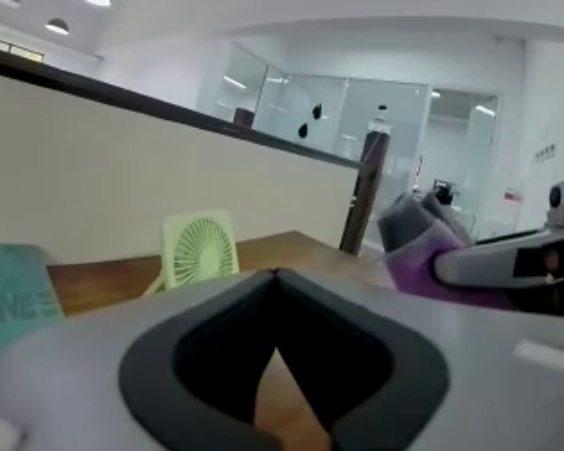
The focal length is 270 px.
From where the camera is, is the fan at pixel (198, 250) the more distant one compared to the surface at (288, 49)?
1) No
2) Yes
1
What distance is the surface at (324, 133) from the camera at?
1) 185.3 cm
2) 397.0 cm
2
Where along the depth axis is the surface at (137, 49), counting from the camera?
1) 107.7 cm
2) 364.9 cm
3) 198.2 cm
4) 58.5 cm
2
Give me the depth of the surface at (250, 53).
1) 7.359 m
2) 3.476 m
2
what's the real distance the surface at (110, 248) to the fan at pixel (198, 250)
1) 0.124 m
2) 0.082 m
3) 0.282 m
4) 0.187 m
4
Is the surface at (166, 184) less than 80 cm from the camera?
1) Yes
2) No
1
